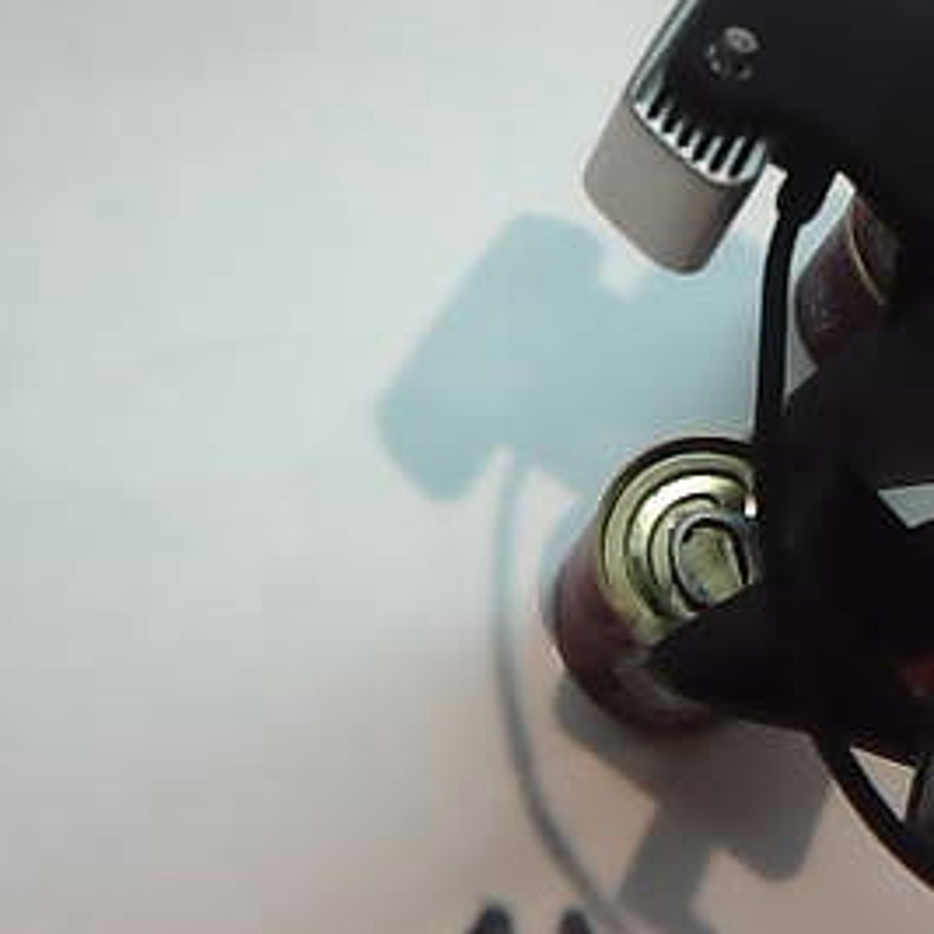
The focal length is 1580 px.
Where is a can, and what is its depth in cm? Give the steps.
Pixel: (666, 550)
Opposite edges: (610, 712), (706, 438)
Size in pixels = √((706 − 610)² + (712 − 438)²) = 290 px
True size ≈ 6.0 cm
Distance from the camera = focal length × true size ÷ size in pixels = 1580 × 6.0 ÷ 290 = 32.7 cm
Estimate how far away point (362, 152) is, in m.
0.39
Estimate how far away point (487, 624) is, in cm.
33.4
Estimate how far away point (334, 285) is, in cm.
36.3
